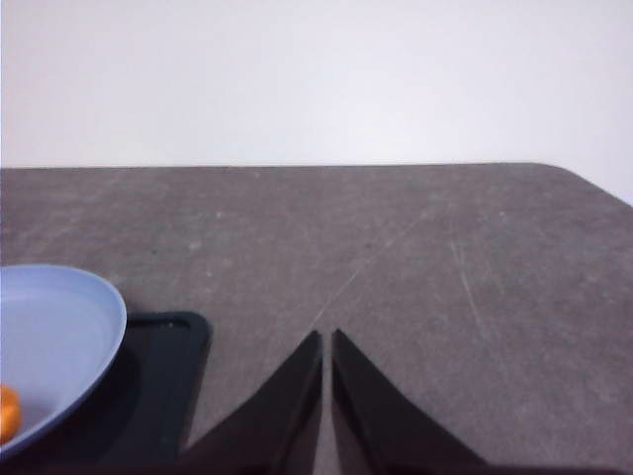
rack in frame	No.
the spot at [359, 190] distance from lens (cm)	63.4
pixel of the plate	[59, 341]
